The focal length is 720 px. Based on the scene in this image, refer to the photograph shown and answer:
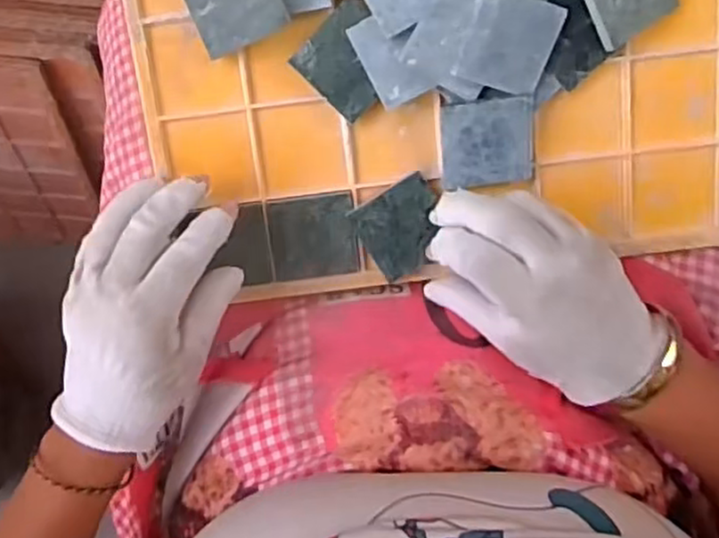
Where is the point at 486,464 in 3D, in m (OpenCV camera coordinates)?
(0.063, 0.098, 0.370)

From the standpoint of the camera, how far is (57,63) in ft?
1.858

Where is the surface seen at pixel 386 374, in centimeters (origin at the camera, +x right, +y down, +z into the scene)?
(1.4, 5.6, 38.8)

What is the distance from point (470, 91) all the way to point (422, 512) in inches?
8.32

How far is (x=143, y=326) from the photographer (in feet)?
1.120

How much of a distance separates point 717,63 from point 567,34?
86 mm

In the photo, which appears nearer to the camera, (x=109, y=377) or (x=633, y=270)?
(x=109, y=377)

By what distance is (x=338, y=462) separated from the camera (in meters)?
0.371

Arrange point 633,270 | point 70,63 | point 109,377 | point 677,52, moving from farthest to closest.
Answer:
1. point 70,63
2. point 633,270
3. point 677,52
4. point 109,377

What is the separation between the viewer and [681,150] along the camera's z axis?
0.408 m

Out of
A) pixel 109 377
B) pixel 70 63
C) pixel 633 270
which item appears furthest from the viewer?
pixel 70 63

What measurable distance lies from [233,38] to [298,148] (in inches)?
2.77

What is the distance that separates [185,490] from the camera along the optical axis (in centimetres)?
41.8

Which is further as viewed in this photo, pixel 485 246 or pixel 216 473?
pixel 216 473

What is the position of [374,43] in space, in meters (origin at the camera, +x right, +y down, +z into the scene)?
(0.008, -0.119, 0.372)

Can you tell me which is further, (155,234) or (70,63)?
(70,63)

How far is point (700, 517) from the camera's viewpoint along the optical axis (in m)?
0.416

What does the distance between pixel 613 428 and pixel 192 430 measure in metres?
0.235

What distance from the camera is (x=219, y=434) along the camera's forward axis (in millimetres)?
411

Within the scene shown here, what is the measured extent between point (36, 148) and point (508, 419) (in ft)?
1.765

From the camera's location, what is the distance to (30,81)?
1.937 feet

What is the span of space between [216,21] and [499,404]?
24.8 centimetres

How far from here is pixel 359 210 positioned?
0.403 meters
